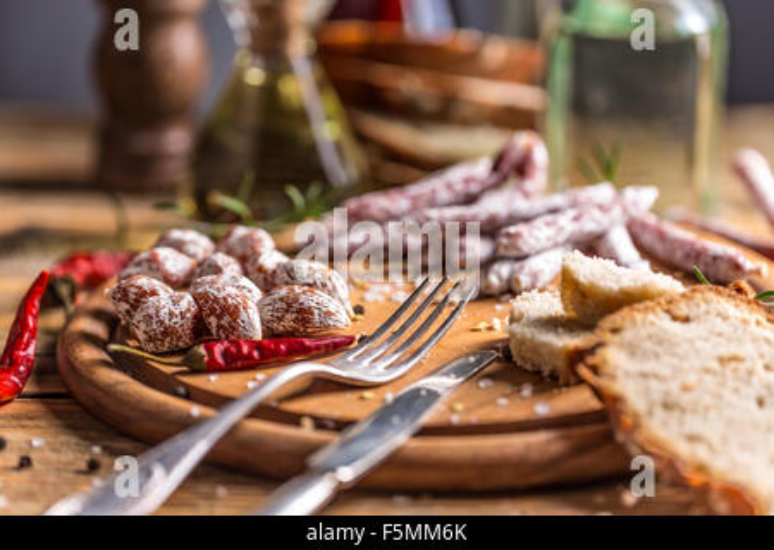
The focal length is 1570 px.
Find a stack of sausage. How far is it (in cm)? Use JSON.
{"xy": [546, 222], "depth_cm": 71.1}
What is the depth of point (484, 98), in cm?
97.3
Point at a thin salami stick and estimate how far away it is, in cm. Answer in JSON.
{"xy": [453, 183], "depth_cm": 78.6}
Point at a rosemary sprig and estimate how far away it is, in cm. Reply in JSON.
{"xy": [245, 213], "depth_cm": 77.6}
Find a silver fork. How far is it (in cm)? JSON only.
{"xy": [214, 428], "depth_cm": 54.9}
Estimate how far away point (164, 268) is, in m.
0.685
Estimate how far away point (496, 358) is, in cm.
62.5
